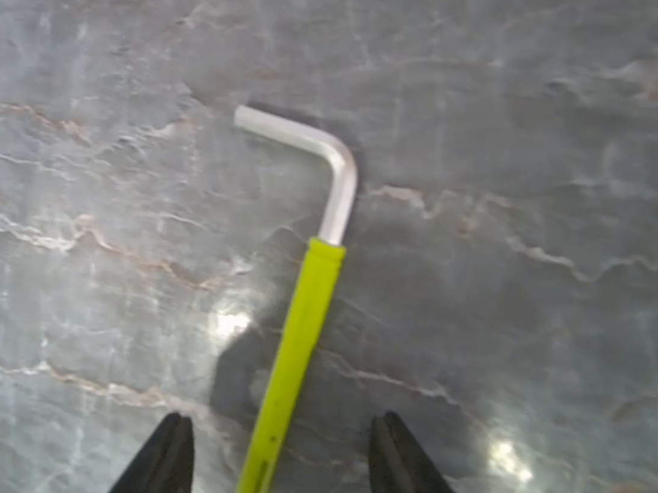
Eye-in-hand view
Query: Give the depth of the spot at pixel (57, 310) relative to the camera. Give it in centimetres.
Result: 10.5 centimetres, roughly.
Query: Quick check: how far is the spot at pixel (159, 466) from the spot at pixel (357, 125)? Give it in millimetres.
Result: The distance is about 76 millimetres.
